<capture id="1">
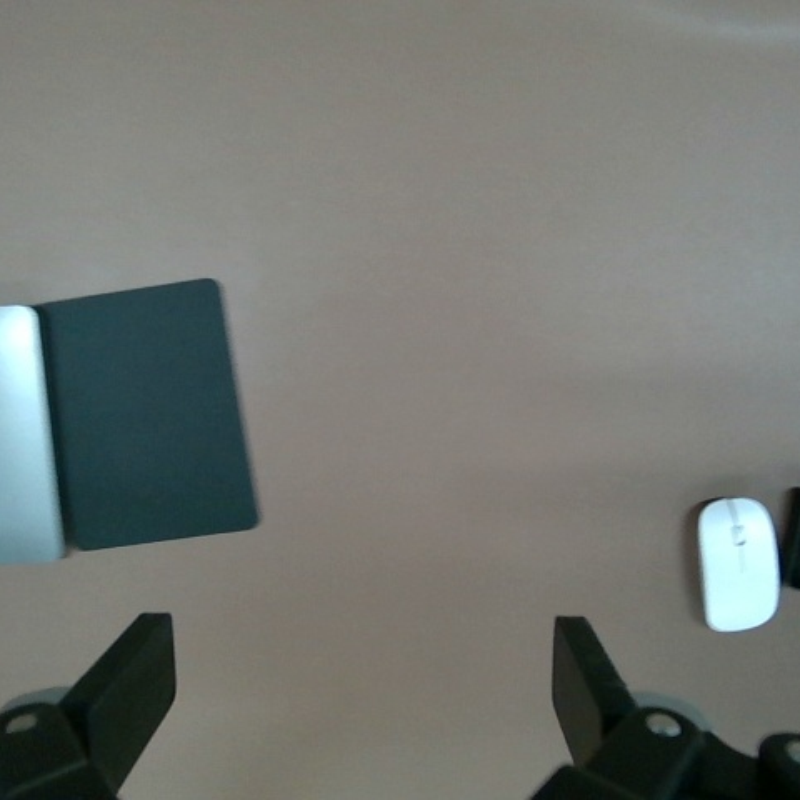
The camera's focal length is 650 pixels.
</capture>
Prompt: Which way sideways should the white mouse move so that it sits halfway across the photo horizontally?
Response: left

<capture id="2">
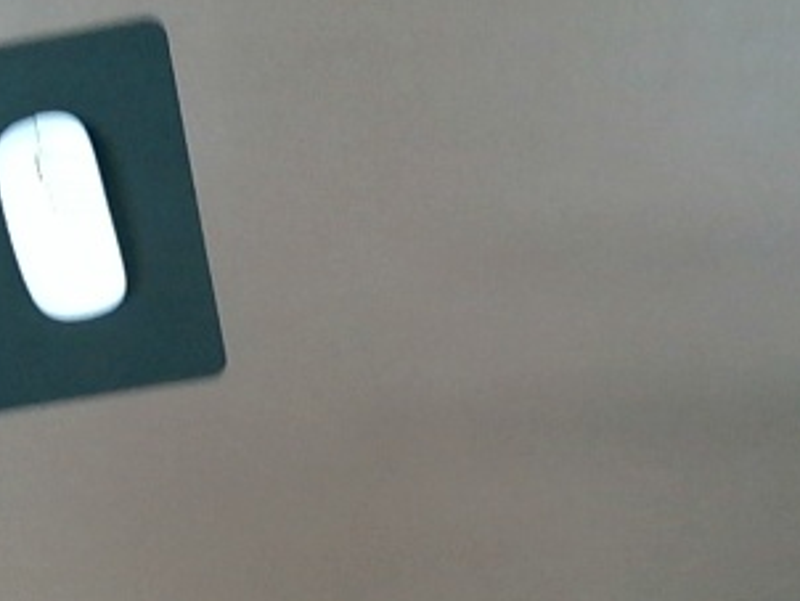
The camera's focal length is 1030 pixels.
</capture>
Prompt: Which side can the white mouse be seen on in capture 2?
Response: left

